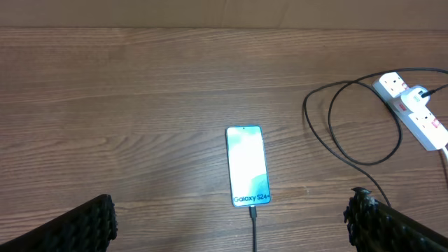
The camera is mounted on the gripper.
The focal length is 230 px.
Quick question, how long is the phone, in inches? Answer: 6.1 inches
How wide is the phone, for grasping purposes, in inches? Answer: 2.9 inches
